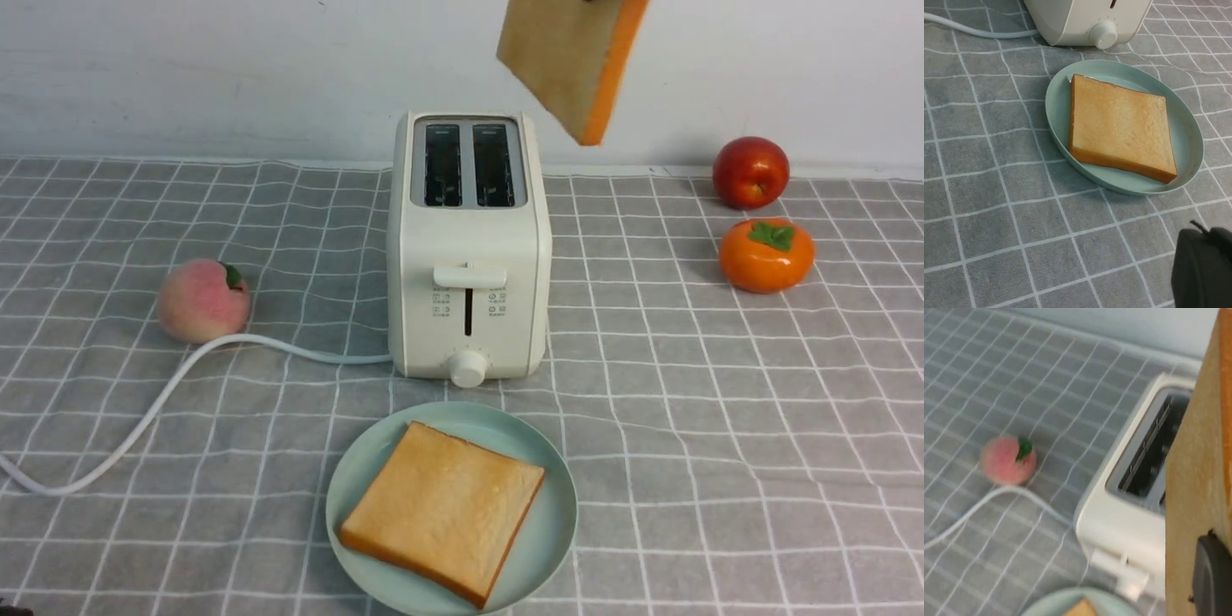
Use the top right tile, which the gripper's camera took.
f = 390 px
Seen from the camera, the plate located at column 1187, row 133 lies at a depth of 0.449 m.
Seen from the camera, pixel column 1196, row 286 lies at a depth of 0.093 m.
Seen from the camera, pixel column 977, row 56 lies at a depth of 0.420 m.
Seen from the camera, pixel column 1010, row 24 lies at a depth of 0.470 m.
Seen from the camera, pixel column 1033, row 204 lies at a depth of 0.341 m.
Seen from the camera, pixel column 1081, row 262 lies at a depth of 0.326 m.
